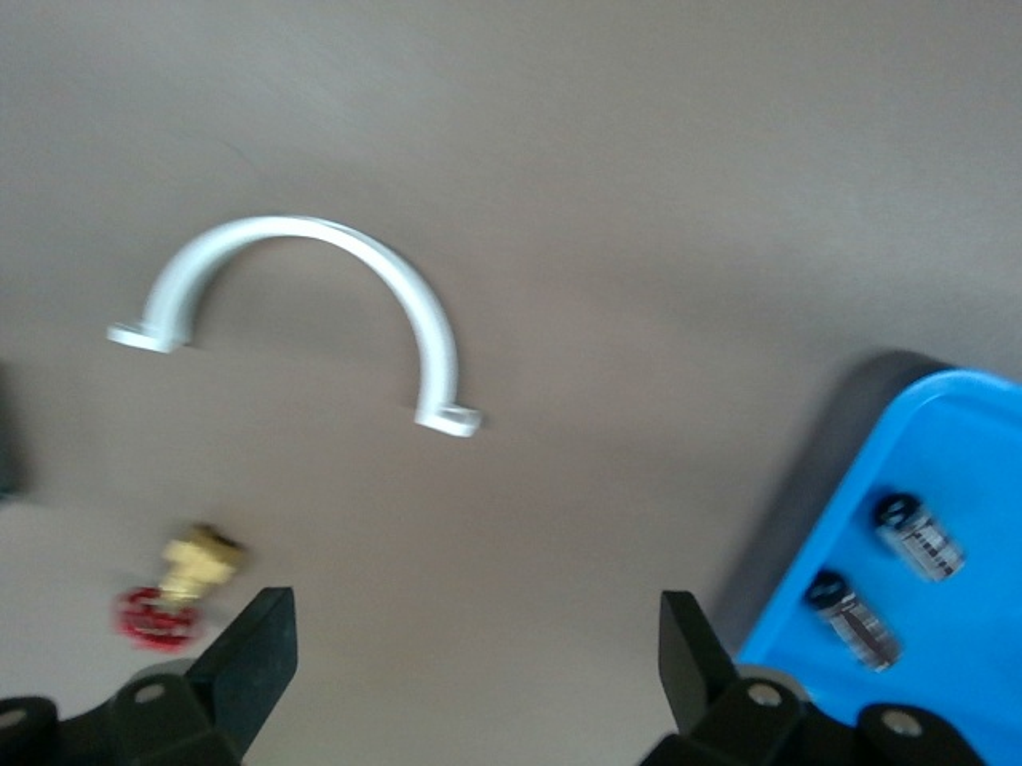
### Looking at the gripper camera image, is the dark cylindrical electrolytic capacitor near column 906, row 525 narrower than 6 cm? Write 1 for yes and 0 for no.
1

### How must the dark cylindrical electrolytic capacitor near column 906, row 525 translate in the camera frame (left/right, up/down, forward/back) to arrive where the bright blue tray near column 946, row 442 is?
Right: 3 cm, then up: 5 cm, then forward: 1 cm.

